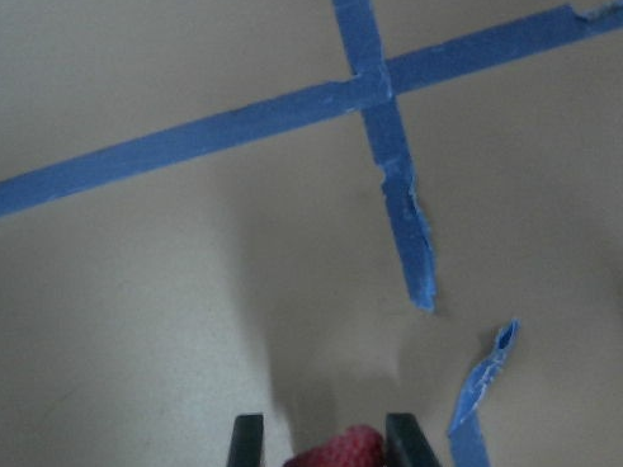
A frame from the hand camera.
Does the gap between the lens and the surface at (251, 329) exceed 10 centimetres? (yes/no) Yes
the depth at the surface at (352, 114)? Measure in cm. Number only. 16.2
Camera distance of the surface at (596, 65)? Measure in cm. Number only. 15.8
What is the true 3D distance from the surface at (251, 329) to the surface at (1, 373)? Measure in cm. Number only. 7.9
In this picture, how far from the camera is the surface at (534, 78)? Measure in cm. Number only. 15.9
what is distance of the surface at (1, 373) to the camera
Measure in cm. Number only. 17.4
